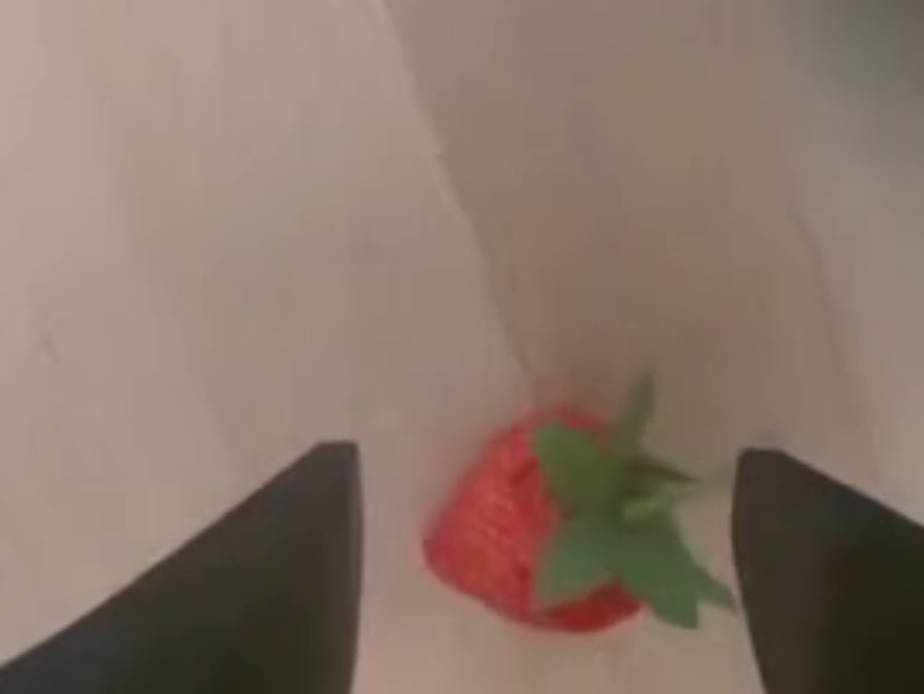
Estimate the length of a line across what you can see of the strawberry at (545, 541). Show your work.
Physical size ≈ 4.1 cm
Edges: (439, 576), (684, 497)
Size in the image = √((684 − 439)² + (576 − 497)²) = 257 px
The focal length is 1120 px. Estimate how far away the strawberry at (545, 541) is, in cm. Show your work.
Depth = focal length × physical size / size in the image = 1120 × 4.1 / 257 = 17.9 cm
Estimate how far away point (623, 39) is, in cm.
16.7
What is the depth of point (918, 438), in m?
0.175
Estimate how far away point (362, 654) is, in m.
0.185
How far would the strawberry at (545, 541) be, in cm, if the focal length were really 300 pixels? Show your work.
Depth = focal length × physical size / size in the image = 300 × 4.1 / 257 = 4.8 cm
